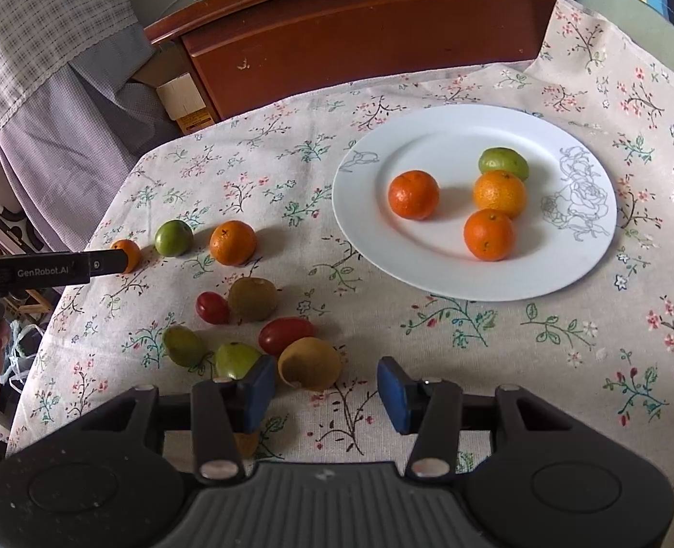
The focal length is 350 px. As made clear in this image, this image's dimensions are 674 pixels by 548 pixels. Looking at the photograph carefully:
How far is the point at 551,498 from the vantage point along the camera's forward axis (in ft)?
0.142

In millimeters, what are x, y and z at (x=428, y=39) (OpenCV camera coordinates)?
(101, -253, 319)

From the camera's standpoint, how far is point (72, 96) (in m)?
0.408

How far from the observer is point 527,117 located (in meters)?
0.256

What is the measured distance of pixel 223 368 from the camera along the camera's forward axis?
0.178m

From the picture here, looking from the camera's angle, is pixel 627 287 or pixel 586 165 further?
pixel 586 165

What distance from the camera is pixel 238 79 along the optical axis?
370mm

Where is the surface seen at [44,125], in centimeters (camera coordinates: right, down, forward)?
(-49.4, -25.7, 41.7)

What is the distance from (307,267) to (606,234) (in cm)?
19.6

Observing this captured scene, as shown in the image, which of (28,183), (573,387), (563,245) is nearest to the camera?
(573,387)

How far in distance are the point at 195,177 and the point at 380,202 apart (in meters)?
0.223

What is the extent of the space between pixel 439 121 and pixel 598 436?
285 mm

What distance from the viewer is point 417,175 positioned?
0.214 metres

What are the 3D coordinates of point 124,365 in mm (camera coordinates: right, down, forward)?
(-154, 66, 221)

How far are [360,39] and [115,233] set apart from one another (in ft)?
1.111

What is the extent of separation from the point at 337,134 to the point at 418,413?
0.293 m

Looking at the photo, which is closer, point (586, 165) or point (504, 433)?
point (504, 433)

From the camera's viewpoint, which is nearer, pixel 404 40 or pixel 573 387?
pixel 573 387

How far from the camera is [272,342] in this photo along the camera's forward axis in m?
0.187

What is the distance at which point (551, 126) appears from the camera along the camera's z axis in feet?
0.796

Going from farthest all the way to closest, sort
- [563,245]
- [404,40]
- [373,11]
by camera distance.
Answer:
[404,40] > [373,11] > [563,245]

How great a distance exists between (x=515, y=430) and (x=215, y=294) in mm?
198

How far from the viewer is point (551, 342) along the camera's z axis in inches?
6.27
